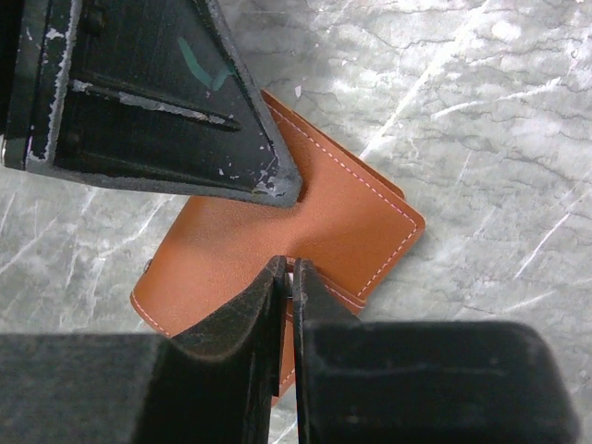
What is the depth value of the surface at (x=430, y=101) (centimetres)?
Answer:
15.3 cm or so.
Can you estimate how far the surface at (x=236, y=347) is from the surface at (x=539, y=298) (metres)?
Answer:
The distance is about 0.138 m.
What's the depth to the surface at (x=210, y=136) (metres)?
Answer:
0.124 m from the camera.
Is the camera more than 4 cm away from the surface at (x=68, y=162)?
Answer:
Yes.
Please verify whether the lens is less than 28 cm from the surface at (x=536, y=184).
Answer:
Yes.
